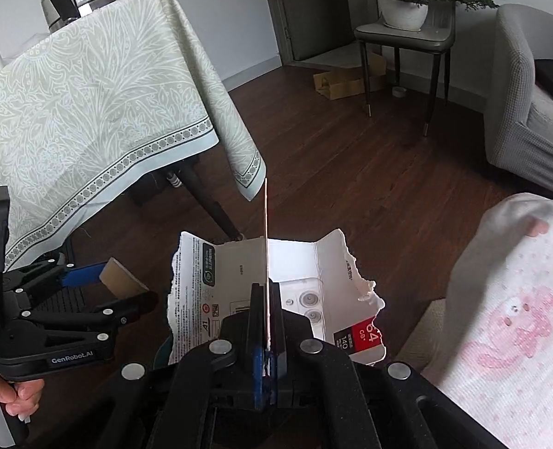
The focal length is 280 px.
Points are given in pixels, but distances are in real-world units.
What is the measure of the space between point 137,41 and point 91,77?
0.086 meters

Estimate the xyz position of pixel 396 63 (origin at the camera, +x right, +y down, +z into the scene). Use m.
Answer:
(0.685, -0.894, 1.294)

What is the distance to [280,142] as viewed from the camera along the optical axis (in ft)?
4.084

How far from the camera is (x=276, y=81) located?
1797 millimetres

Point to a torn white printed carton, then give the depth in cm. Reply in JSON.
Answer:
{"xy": [312, 298], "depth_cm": 14.6}

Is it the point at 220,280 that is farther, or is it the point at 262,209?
the point at 262,209

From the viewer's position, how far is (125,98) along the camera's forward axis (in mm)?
350

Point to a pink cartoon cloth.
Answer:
(543, 321)

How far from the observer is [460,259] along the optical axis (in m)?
0.201

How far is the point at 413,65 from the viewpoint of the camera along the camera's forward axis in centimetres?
130.1

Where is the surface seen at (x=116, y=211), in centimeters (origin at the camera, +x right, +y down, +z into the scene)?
(-72.8, -5.6, 114.9)

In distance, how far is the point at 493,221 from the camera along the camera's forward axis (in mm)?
192

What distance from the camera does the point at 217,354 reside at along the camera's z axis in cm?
7.6

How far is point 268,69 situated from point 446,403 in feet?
7.621

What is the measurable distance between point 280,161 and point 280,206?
0.260 m

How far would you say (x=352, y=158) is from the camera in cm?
108.2

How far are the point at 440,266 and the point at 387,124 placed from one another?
2.548 ft

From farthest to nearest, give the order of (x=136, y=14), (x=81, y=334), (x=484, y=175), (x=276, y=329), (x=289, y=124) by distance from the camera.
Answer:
1. (x=289, y=124)
2. (x=484, y=175)
3. (x=136, y=14)
4. (x=81, y=334)
5. (x=276, y=329)

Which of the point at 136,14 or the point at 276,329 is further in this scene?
the point at 136,14

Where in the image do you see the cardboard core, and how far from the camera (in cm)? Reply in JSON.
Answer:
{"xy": [123, 277], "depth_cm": 20.0}
